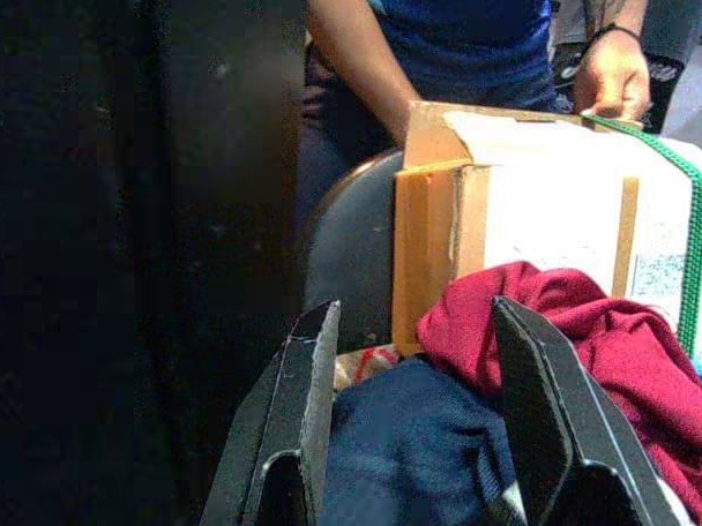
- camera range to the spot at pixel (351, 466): 189 mm
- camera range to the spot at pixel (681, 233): 314 mm
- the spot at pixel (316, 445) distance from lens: 79 mm
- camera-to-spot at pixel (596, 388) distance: 77 mm
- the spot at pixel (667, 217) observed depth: 311 mm
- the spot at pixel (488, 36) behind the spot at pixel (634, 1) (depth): 117 mm
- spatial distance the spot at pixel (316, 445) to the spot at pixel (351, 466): 122 mm
